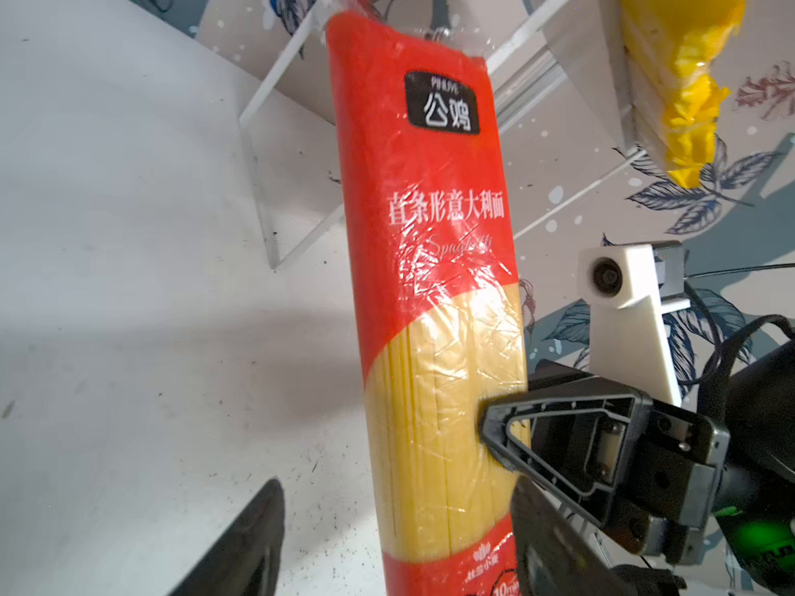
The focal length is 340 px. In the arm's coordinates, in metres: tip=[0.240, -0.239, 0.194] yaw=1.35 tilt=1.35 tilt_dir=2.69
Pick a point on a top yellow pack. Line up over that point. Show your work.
Top yellow pack: at (677, 32)
Going straight down, the gripper lands at: (146, 581)
Error right in the picture ≈ 0.058 m
Error up in the picture ≈ 0.191 m
Picture right, in the arm's axes = (cos(yaw), sin(yaw)) = (cos(1.35), sin(1.35)) = (0.219, 0.976)
Picture up, in the arm's axes = (-sin(yaw), cos(yaw)) = (-0.976, 0.219)
Move = error right × picture right + error up × picture up = 0.058 × (0.219, 0.976) + 0.191 × (-0.976, 0.219) = (-0.174, 0.098) m
Goal = tip + move = (0.240, -0.239) + (-0.174, 0.098) = (0.066, -0.141) m
Distance to move = √((-0.174)² + 0.098²) = 0.200 m
Lined up before moving (within 0.02 m)? 0.200 ≥ 0.02, so no
